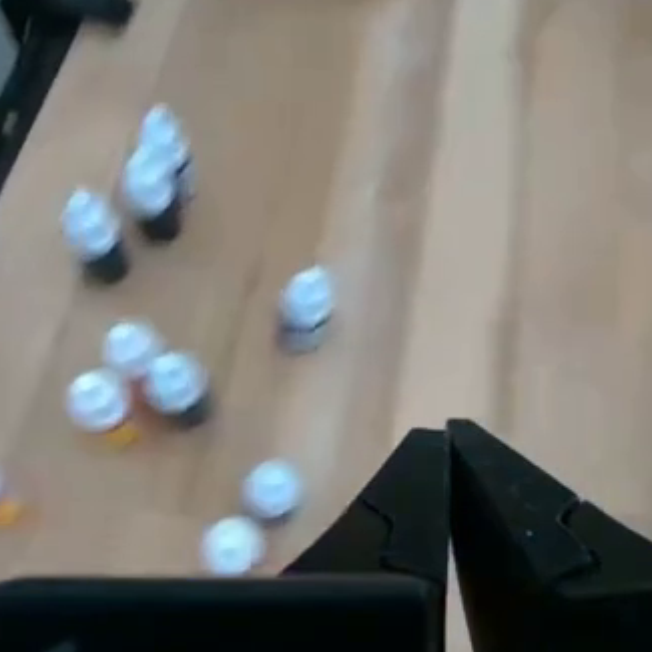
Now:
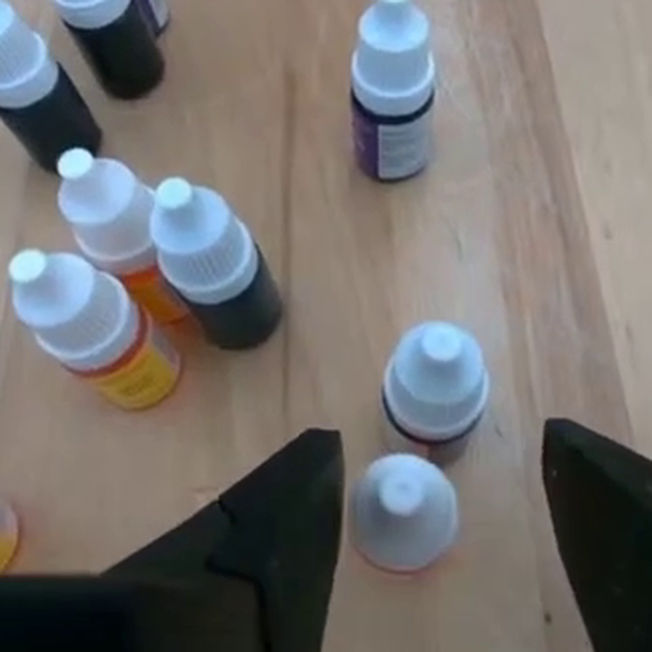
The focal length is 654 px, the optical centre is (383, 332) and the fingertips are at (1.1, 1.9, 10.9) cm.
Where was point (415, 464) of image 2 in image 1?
[248, 530]
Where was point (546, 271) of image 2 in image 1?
[367, 431]
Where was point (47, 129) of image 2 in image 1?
[100, 268]
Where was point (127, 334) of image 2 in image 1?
[121, 419]
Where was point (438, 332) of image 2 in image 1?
[275, 468]
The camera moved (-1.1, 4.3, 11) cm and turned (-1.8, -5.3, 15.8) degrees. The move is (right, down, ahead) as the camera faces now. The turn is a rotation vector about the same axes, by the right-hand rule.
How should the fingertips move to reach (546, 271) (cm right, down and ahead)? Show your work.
In image 1: (367, 431)
Lens distortion: small
With the camera's turn undone = (367, 431) rotated by (1.8, 5.3, -15.8) degrees = (452, 403)
Shift in y = 403 - 271 = 132 px
Pixels from centre = 403 - 332 = 71 px
Depth = (focal length × move down - pixels from centre × move ahead) / shift = (654 × 4.3 - 71 × 11) / 132 = (2812.2 - 781) / 132 = 2031.2 / 132 = 15.4 cm
Right of the camera = (x - centre x) × depth / focal length = (546 - 383) × 15.4 / 654 = 3.8 cm
Down from the camera = (y - centre y) × depth / focal length = (271 - 332) × 15.4 / 654 = -1.4 cm
Offset = (right, down, depth) - fingertips = (3.8, -1.4, 15.4) - (1.1, 1.9, 10.9) = (2.7, -3.3, 4.5) cm
Between the fingers? no
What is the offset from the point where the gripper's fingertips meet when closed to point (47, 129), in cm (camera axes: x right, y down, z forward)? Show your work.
In image 1: (100, 268)
Lens distortion: small
With the camera's turn undone = (100, 268) rotated by (1.8, 5.3, -15.8) degrees = (159, 319)
Shift in y = 319 - 129 = 190 px
Pixels from centre = 319 - 332 = -13 px
Depth = (focal length × move down - pixels from centre × move ahead) / shift = (654 × 4.3 - (-13) × 11) / 190 = (2812.2 - (-143)) / 190 = 2955.2 / 190 = 15.6 cm
Right of the camera = (x - centre x) × depth / focal length = (47 - 383) × 15.6 / 654 = -8.0 cm
Down from the camera = (y - centre y) × depth / focal length = (129 - 332) × 15.6 / 654 = -4.8 cm
Offset = (right, down, depth) - fingertips = (-8.0, -4.8, 15.6) - (1.1, 1.9, 10.9) = (-9.1, -6.7, 4.7) cm
Between the fingers? no
